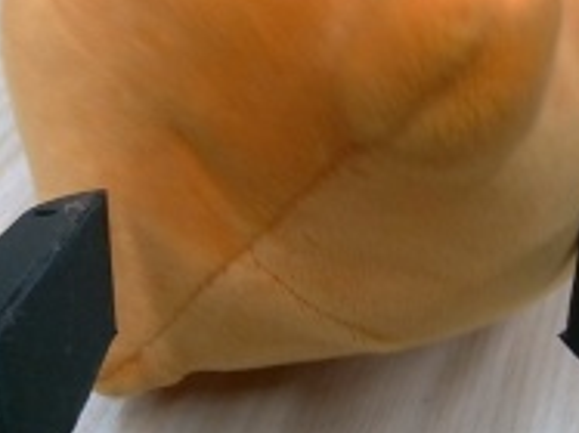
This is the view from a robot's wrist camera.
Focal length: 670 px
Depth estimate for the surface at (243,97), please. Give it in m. 0.080
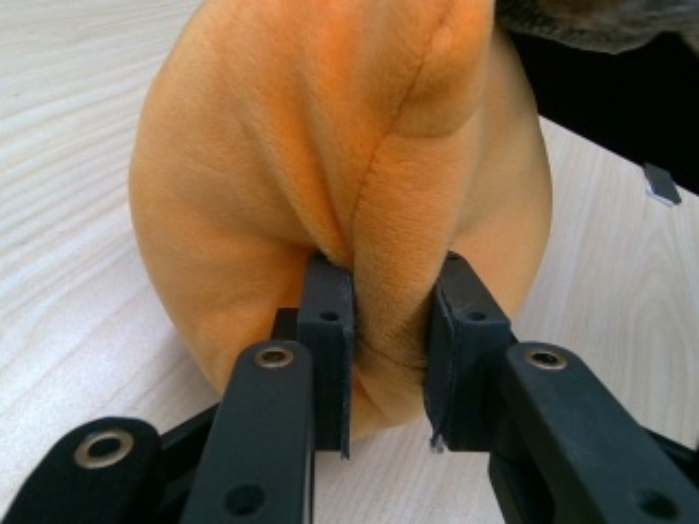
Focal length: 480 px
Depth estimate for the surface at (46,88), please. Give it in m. 0.234
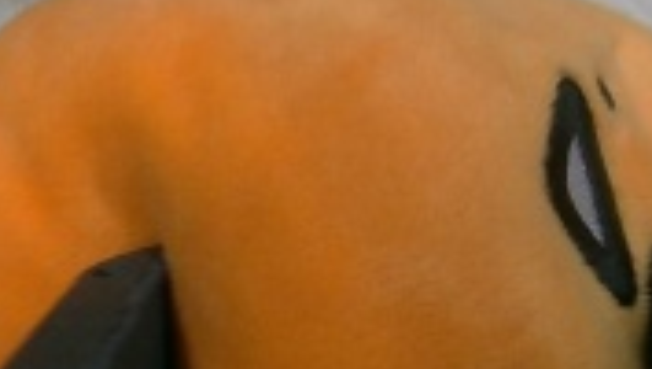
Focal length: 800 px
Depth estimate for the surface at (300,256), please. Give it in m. 0.088
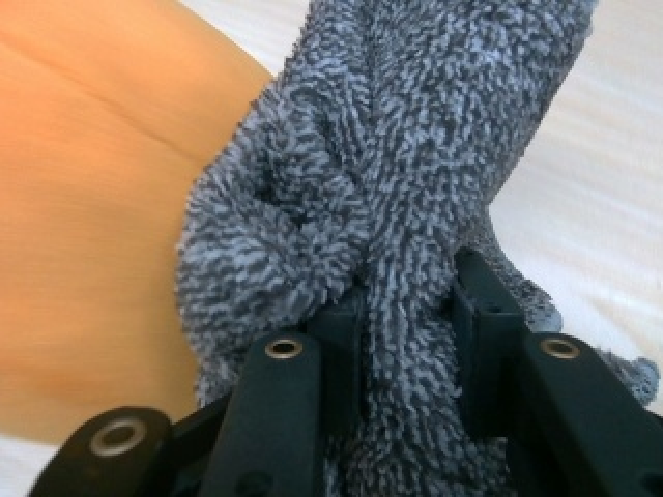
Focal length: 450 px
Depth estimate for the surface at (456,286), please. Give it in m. 0.081
